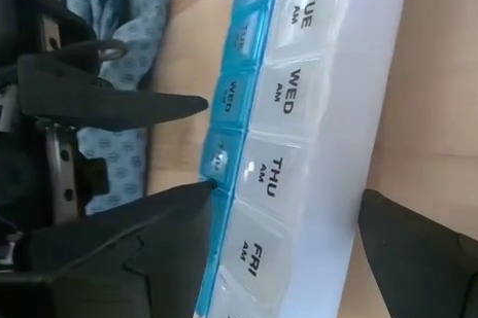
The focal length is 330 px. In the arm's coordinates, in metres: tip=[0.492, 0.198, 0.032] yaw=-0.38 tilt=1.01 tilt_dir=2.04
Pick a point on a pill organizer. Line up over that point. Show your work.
Pill organizer: at (313, 114)
Going straight down, the gripper lands at: (284, 204)
Gap right in the image ≈ 0.015 m
Gap up in the image ≈ 0.027 m
Image right, in the arm's axes = (cos(yaw), sin(yaw)) = (cos(-0.38), sin(-0.38)) = (0.929, -0.371)
Image up, in the arm's axes = (-sin(yaw), cos(yaw)) = (0.371, 0.929)
Move = gap right * image right + gap up * image up = 0.015 * (0.929, -0.371) + 0.027 * (0.371, 0.929) = (0.024, 0.020) m
New position = tip + move = (0.492, 0.198) + (0.024, 0.020) = (0.516, 0.218) m
Length of the move = sqrt(0.024^2 + 0.020^2) = 0.031 m
Already lined up (within 0.02 m)? 0.031 >= 0.02, so no
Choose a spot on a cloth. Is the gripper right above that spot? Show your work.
Cloth: at (123, 73)
Going straight down, the gripper lands at: (284, 204)
Gap right in the image ≈ -0.192 m
Gap up in the image ≈ 0.118 m
Image right, in the arm's axes = (cos(yaw), sin(yaw)) = (cos(-0.38), sin(-0.38)) = (0.929, -0.371)
Image up, in the arm's axes = (-sin(yaw), cos(yaw)) = (0.371, 0.929)
Move = gap right * image right + gap up * image up = -0.192 * (0.929, -0.371) + 0.118 * (0.371, 0.929) = (-0.135, 0.181) m
New position = tip + move = (0.492, 0.198) + (-0.135, 0.181) = (0.357, 0.379) m
Length of the move = sqrt((-0.135)^2 + 0.181^2) = 0.226 m
Lined up (within 0.02 m)? 0.226 >= 0.02, so no
